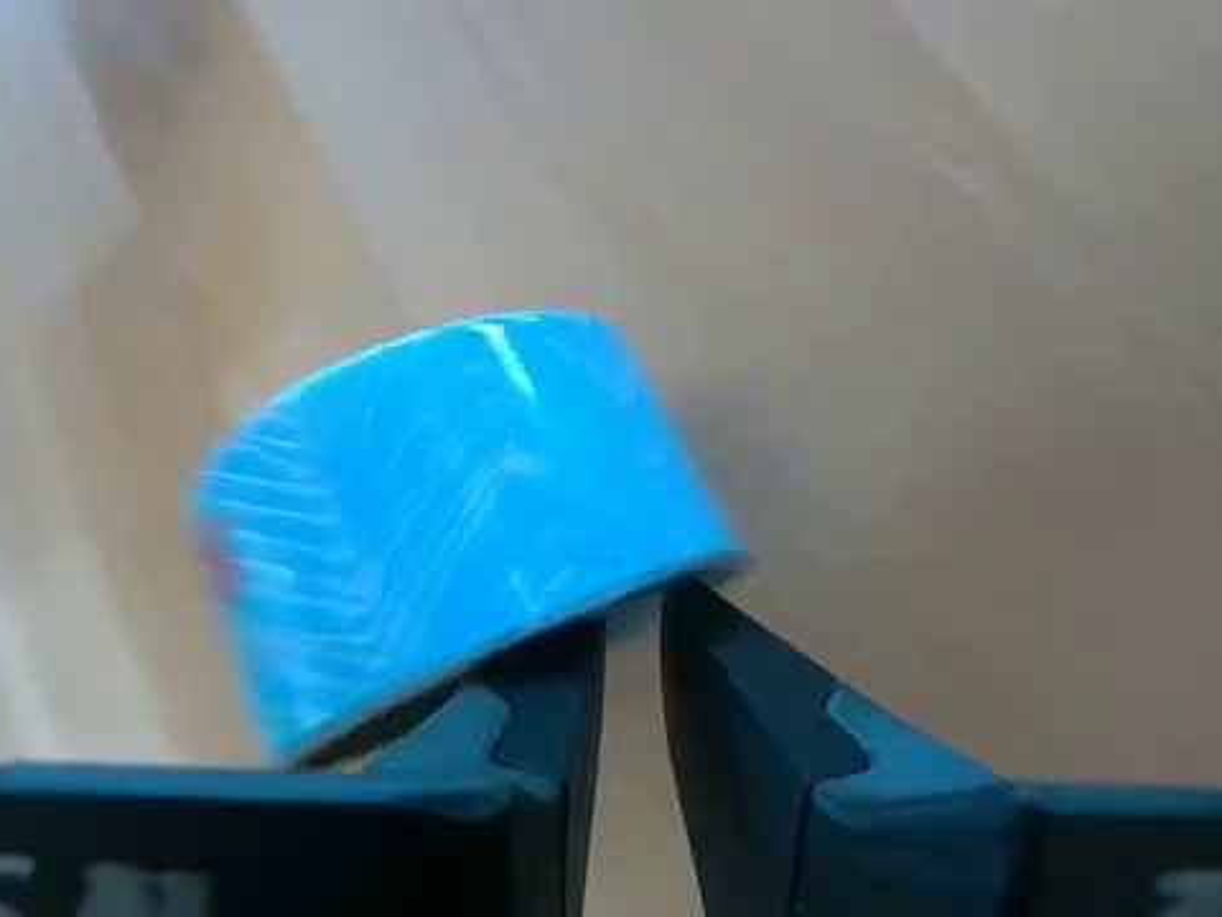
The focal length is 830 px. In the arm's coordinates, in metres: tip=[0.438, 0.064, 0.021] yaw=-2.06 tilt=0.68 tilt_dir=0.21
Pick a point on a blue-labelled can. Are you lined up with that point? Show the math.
Blue-labelled can: at (456, 510)
Going straight down, the gripper lands at: (627, 610)
Offset right in the picture ≈ -0.006 m
Offset up in the picture ≈ 0.011 m
Picture right, in the arm's axes = (cos(yaw), sin(yaw)) = (cos(-2.06), sin(-2.06)) = (-0.470, -0.883)
Picture up, in the arm's axes = (-sin(yaw), cos(yaw)) = (0.883, -0.470)
Move = offset right × picture right + offset up × picture up = -0.006 × (-0.470, -0.883) + 0.011 × (0.883, -0.470) = (0.013, 0.000) m
Goal = tip + move = (0.438, 0.064) + (0.013, 0.000) = (0.451, 0.064) m
Length of the move = √(0.013² + 0.000²) = 0.013 m
Lined up (within 0.02 m)? 0.013 < 0.02, so yes
